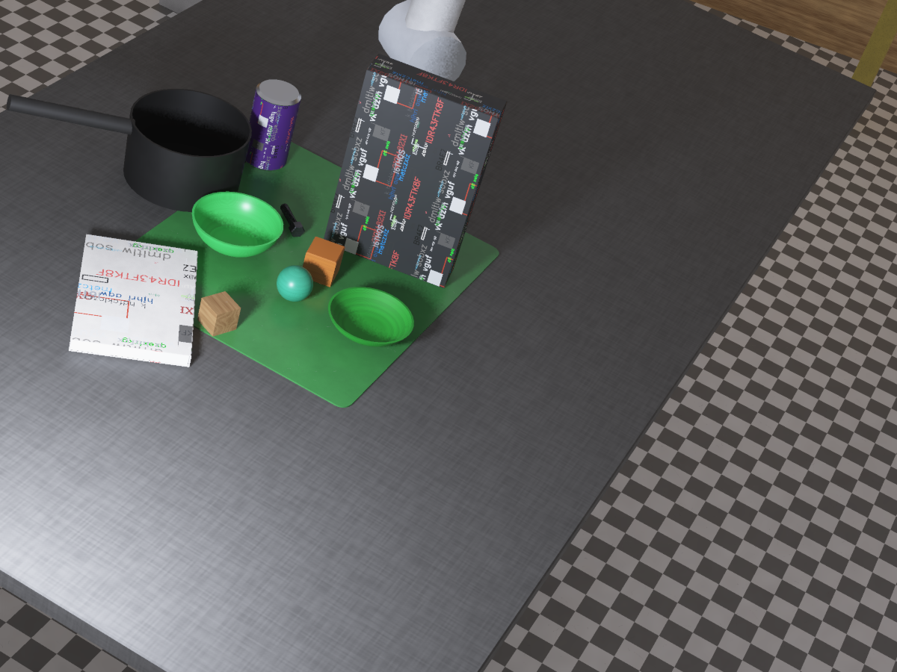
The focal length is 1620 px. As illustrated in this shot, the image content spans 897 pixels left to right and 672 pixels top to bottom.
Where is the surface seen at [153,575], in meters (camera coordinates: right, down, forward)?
(-0.318, 0.259, 1.744)

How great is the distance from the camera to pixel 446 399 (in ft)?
6.86

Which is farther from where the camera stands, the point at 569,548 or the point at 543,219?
the point at 569,548

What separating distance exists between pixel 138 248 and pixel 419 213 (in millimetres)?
381

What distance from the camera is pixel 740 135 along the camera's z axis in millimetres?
2839

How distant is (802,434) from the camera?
3.76 meters

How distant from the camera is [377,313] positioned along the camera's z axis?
2180 millimetres

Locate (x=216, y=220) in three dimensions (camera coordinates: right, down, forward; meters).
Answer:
(-0.322, -0.160, 2.241)

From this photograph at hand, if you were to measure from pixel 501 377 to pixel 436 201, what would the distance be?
0.838 feet

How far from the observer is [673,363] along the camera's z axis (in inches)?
89.58

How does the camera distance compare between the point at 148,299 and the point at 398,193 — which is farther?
the point at 398,193

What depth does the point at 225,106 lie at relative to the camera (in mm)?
2324

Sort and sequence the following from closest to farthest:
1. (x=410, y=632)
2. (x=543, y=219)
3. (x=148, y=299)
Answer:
(x=410, y=632) < (x=148, y=299) < (x=543, y=219)

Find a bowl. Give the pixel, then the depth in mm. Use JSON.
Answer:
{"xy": [236, 223], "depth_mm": 2253}

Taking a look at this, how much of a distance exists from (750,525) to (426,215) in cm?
154.2

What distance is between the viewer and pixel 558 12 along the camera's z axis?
9.939 ft

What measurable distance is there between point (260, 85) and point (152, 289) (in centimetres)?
40.5

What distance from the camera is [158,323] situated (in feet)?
6.66

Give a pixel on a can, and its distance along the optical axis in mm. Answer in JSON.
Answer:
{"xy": [272, 124], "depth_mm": 2326}
